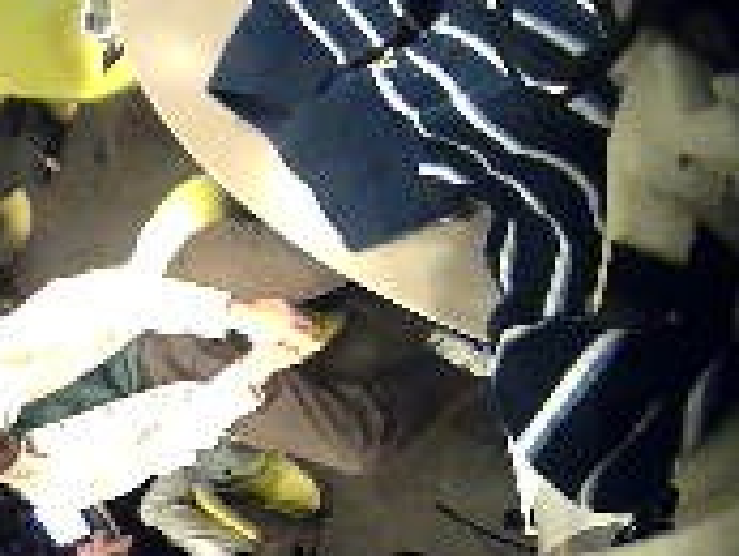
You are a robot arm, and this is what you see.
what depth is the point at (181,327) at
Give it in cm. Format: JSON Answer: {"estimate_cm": 50.3}
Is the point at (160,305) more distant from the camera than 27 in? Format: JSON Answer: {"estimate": false}
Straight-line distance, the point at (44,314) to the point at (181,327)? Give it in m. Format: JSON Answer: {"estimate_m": 0.277}
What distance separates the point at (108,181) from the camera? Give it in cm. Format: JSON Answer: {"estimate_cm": 124.9}
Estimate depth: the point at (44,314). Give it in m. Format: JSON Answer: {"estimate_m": 0.377}
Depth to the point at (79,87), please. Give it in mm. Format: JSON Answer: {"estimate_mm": 563}
